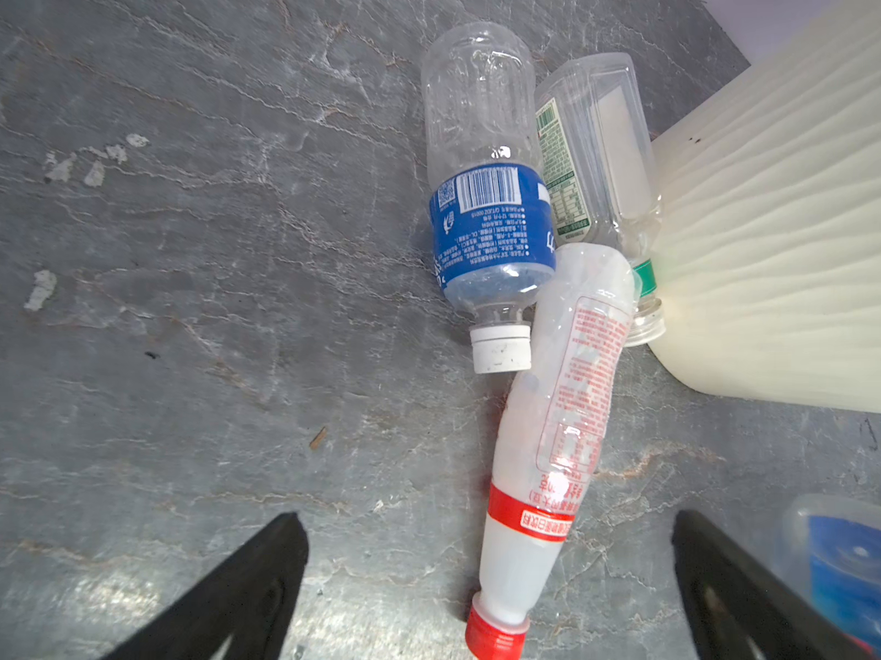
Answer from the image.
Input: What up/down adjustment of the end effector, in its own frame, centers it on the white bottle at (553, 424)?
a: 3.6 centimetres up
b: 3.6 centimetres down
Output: b
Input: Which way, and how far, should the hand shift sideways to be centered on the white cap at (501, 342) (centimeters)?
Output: 1.2 centimetres to the right
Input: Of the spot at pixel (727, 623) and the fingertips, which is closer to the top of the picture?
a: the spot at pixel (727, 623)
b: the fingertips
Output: b
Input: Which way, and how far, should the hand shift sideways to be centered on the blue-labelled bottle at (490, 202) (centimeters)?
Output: 0.6 centimetres to the right
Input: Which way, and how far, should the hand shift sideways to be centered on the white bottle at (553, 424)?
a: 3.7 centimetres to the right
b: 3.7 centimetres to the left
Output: a
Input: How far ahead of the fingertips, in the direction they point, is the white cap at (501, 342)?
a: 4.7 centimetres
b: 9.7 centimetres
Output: b
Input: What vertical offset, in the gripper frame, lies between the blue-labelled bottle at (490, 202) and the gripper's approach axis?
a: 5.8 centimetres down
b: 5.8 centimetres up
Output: b
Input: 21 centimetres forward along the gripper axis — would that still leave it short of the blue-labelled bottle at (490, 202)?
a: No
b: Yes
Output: a
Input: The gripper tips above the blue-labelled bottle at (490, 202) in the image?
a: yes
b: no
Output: b
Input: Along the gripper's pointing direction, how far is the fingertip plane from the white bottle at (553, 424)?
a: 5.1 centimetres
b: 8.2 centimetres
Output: b
